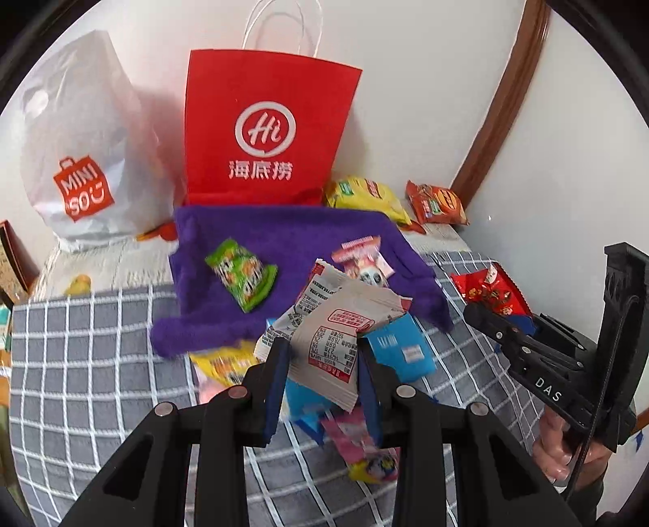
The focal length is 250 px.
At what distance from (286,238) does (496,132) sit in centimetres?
63.2

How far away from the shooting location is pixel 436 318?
0.33 m

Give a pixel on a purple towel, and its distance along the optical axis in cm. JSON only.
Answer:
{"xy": [292, 239], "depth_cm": 37.5}

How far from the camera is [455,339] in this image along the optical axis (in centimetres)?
32.3

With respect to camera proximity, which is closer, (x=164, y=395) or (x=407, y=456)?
(x=407, y=456)

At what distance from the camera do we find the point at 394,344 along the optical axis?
22.6cm

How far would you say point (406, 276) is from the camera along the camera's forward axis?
1.216ft

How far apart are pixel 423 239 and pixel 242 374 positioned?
446 mm

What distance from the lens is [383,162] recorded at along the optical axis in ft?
1.69

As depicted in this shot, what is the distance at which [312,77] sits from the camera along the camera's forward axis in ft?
0.80

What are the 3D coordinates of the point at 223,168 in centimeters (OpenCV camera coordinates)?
(-14.1, -16.4, 31.7)

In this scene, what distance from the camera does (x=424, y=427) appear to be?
0.06m

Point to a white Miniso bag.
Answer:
(85, 162)

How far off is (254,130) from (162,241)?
21.0cm

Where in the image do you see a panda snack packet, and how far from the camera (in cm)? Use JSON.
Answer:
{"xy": [363, 264], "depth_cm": 29.7}

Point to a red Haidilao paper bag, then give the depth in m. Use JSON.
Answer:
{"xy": [268, 130], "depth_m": 0.292}

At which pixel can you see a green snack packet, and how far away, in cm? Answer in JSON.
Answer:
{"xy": [243, 280], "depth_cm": 26.5}

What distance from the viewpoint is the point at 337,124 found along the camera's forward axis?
308mm

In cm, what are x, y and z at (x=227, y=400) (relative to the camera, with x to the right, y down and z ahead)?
(-2.9, 3.7, 6.8)

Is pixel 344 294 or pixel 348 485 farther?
pixel 348 485

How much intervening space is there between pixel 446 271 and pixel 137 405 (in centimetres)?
50.3

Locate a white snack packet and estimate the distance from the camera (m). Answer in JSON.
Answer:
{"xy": [337, 328], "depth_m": 0.117}

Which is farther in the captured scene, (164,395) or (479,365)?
(479,365)
